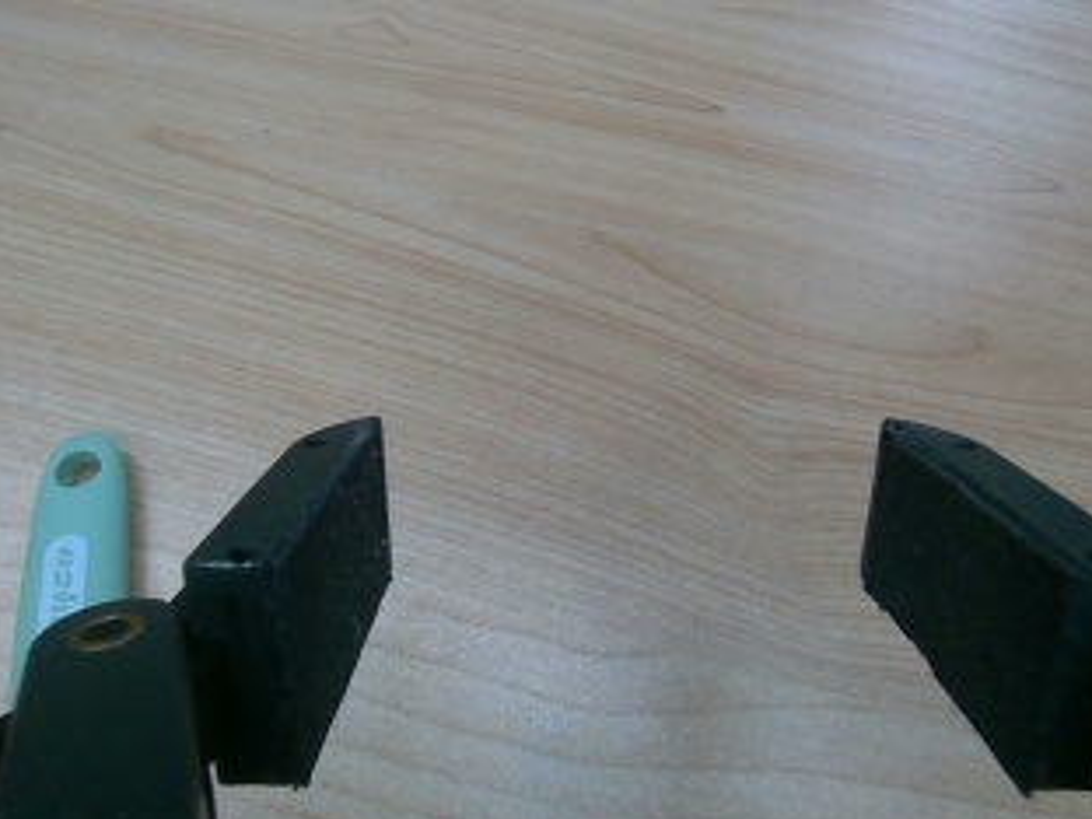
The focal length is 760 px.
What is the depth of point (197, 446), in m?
0.153
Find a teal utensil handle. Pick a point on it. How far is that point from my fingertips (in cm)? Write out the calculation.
Where the fingertips would meet: at (622, 463), depth: about 11.2 cm
Teal utensil handle: at (75, 568), depth: about 13.2 cm
Forward = object depth - fingertip depth = 13.2 - 11.2 = 2.0 cm
Right of the fingertips: about -9.4 cm
Down from the fingertips: about 2.0 cm
Total distance = sqrt(forward^2 + right^2 + down^2) = sqrt(2.0^2 + (-9.4)^2 + 2.0^2) = 9.8 cm
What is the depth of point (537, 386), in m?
0.167
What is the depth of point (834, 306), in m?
0.185
